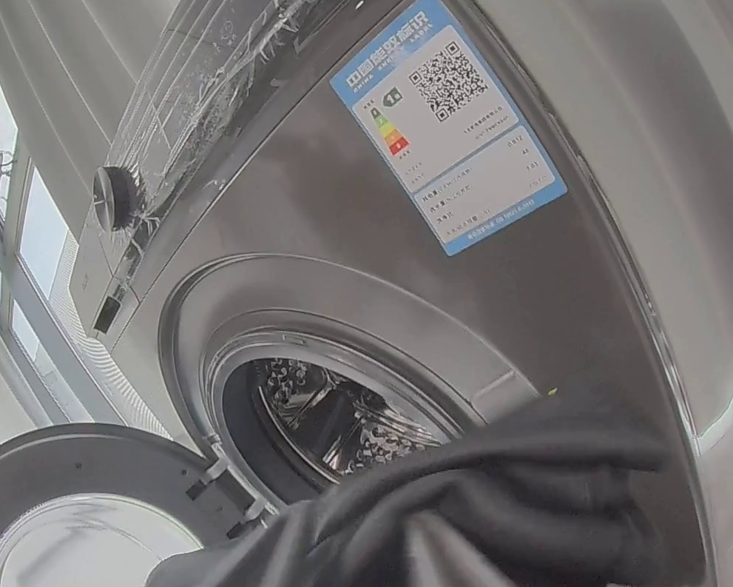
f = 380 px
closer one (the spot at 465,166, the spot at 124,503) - the spot at 465,166
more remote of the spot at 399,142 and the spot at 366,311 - the spot at 366,311
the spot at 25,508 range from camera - 12.1 inches
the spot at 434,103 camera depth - 6.5 inches
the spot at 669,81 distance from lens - 16.3 inches
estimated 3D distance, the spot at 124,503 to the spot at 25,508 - 4.8 inches
